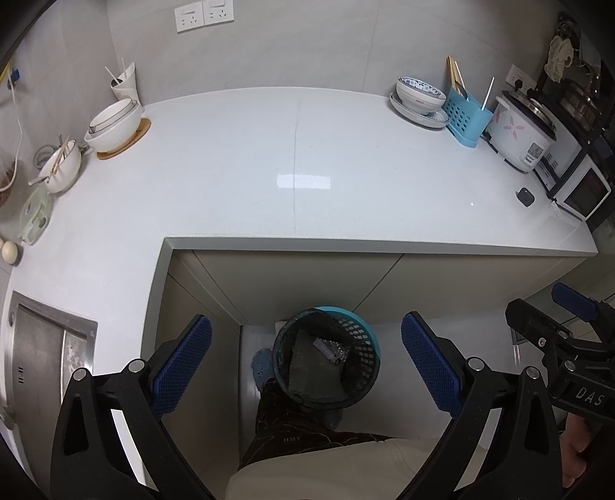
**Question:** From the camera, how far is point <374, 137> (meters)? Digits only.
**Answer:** 0.46

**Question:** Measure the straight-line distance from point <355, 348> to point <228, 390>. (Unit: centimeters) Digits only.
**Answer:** 48

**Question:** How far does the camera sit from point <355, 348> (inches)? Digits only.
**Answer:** 25

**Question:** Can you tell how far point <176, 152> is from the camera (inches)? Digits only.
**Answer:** 16

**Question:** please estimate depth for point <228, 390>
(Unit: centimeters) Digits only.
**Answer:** 72

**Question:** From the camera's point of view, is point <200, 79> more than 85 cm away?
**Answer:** No.

